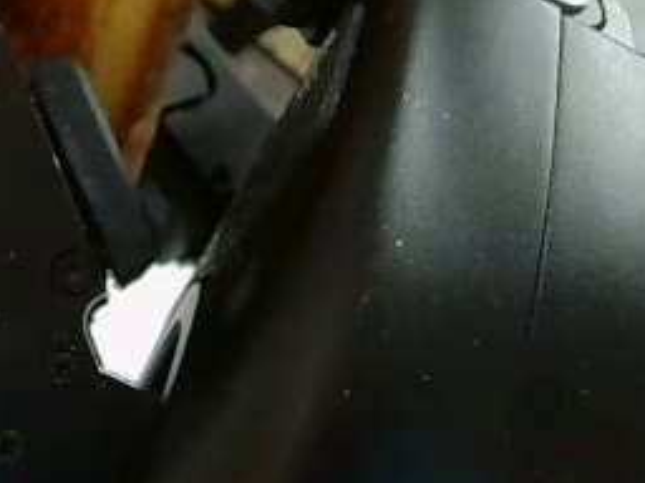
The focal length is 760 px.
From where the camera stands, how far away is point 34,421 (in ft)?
0.215

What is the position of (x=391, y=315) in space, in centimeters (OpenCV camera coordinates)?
(0.5, 0.5, 5.9)

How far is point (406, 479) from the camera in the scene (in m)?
0.056

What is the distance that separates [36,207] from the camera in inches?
2.60

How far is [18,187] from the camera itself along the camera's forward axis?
0.066 metres

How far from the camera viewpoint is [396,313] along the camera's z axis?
0.059 m

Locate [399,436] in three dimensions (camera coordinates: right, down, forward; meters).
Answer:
(0.005, 0.013, 0.057)

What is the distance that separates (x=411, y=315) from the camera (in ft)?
0.196

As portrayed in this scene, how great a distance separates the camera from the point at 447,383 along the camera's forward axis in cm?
5.9

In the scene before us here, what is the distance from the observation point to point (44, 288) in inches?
2.59

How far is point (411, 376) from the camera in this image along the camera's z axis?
0.192ft

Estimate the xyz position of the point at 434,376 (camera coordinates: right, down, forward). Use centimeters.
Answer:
(0.8, 0.9, 5.9)
